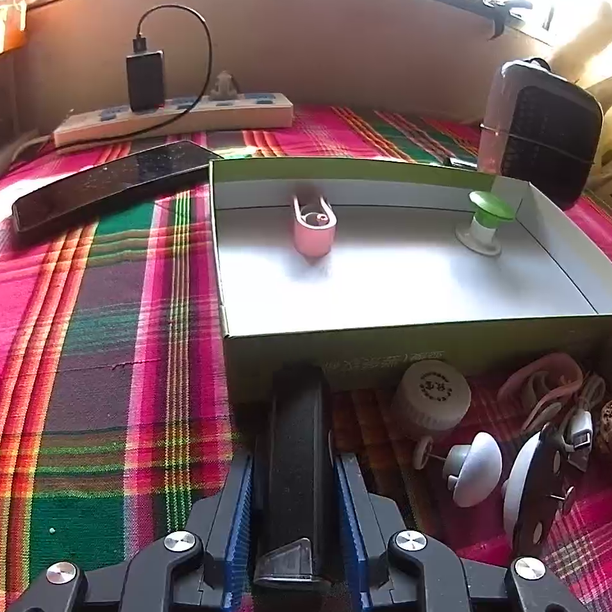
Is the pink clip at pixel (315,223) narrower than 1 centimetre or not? No.
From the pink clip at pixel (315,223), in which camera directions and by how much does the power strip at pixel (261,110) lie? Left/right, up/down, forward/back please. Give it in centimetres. 4.3 centimetres to the left, 18.0 centimetres up, 13.3 centimetres forward.
